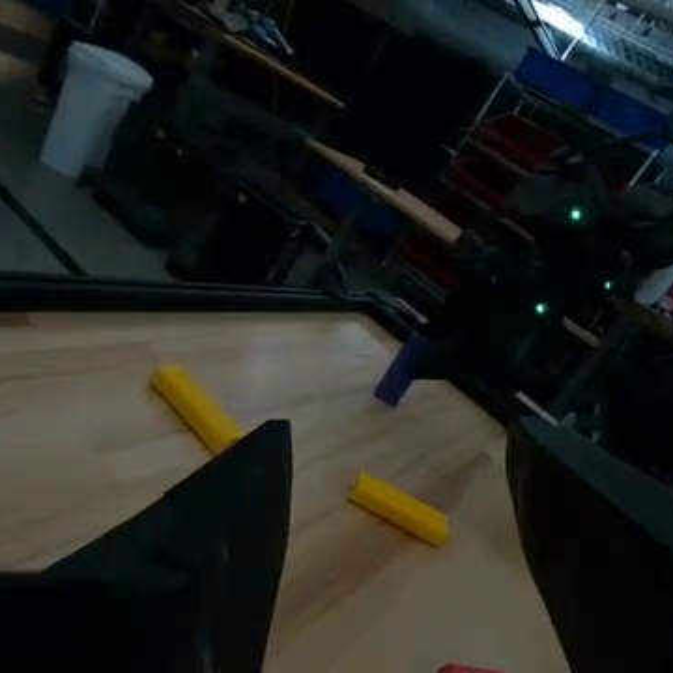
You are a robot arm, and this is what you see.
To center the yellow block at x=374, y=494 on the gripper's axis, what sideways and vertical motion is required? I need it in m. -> The gripper should go 0.010 m right and 0.189 m down.
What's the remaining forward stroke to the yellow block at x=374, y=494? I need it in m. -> Roughly 0.265 m ahead of the tips.
